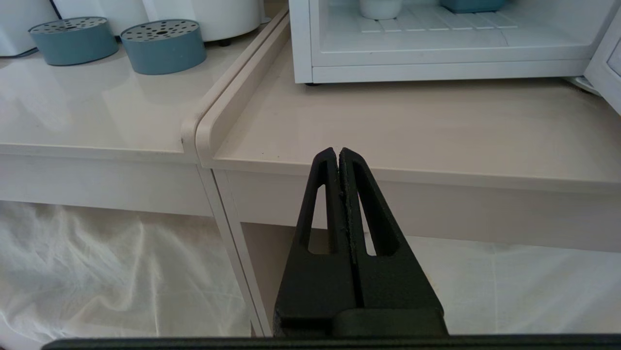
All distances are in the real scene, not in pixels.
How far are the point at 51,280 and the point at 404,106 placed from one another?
2.775ft

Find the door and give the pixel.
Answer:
(608,72)

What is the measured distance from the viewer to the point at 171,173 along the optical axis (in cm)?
33.6

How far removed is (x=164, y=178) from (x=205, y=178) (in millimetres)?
48

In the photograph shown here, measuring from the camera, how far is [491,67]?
1.232 feet

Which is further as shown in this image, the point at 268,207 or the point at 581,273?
the point at 581,273

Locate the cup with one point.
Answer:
(379, 7)

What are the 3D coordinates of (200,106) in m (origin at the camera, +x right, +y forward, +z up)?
(-0.115, 0.324, 0.072)

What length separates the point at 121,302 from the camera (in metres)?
0.681

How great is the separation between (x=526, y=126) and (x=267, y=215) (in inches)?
11.55

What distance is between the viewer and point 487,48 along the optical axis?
36.3cm

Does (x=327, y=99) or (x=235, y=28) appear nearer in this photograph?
(x=327, y=99)

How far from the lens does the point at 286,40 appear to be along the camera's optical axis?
55.1 centimetres

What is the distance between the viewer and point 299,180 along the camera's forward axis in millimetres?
309

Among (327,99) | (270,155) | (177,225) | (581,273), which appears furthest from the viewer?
(177,225)

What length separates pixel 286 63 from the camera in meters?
0.473

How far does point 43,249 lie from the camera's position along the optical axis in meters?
0.683

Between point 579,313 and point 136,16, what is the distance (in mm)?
952

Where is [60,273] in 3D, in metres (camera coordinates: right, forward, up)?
(-0.563, 0.704, -0.218)
